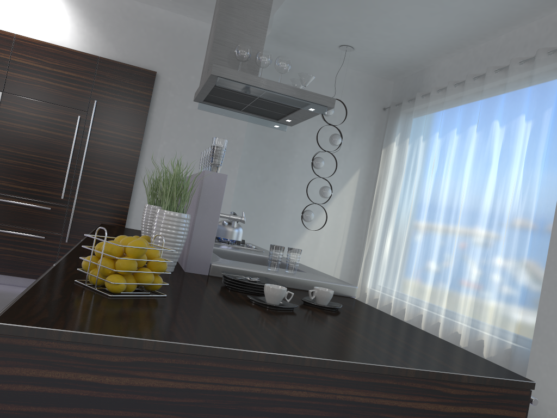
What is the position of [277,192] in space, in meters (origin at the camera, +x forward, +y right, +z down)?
(6.63, -0.01, -0.23)

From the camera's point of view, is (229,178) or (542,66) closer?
(542,66)

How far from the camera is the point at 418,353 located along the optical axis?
133 centimetres

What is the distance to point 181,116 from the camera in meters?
5.38

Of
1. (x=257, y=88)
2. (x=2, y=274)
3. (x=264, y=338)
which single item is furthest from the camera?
(x=2, y=274)

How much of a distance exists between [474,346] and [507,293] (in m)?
0.63

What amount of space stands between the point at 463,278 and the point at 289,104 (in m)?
2.65

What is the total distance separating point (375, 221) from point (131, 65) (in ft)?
12.1

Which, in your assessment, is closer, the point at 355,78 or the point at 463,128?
the point at 463,128

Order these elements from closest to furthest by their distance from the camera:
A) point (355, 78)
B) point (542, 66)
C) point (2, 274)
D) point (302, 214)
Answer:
1. point (542, 66)
2. point (2, 274)
3. point (302, 214)
4. point (355, 78)

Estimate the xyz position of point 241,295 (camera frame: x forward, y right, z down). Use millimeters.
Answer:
(1729, -132, 311)

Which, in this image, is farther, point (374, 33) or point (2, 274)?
point (374, 33)

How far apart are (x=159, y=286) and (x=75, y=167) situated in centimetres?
405

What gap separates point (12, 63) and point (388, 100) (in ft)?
15.9

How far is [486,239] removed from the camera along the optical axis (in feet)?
14.9

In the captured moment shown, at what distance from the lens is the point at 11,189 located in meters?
4.85

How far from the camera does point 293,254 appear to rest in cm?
233

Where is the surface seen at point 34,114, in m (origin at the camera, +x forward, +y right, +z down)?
(4.89, -2.47, -0.96)

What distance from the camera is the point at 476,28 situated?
16.4ft

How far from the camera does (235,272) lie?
2133 millimetres

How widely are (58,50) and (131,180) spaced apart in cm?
150

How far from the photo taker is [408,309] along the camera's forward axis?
5.47m

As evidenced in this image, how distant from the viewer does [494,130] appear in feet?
15.7
